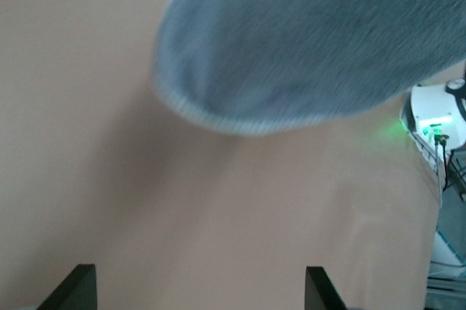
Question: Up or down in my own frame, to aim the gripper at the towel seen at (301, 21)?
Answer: Move the gripper up.

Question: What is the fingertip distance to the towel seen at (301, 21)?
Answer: Looks like 176 millimeters.

